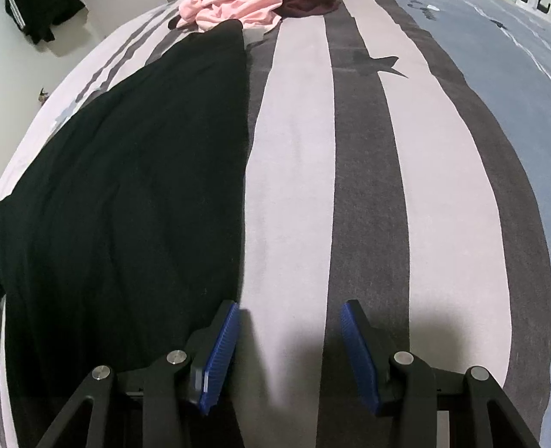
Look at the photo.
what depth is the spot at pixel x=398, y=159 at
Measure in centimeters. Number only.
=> 16.2
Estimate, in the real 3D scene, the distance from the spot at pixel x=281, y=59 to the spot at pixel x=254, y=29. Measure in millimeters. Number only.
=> 114
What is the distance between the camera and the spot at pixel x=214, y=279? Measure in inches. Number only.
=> 5.6
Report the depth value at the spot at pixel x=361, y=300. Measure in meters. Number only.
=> 0.127
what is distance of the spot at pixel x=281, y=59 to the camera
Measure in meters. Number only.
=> 0.248
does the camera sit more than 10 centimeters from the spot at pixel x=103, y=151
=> Yes
